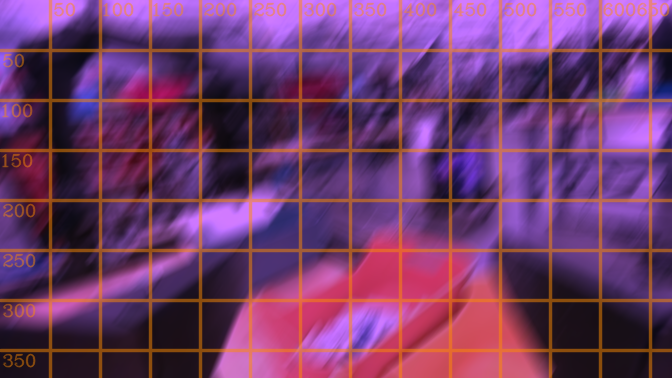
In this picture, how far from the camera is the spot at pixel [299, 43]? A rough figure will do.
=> about 16 feet
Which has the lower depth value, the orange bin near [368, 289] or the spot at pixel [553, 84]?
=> the orange bin near [368, 289]
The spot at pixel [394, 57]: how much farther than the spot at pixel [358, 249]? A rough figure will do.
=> about 15 feet
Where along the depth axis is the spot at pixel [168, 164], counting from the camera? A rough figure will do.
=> about 6 feet
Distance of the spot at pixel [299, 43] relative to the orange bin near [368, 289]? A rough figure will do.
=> about 16 feet
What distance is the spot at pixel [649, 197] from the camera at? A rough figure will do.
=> about 7 feet
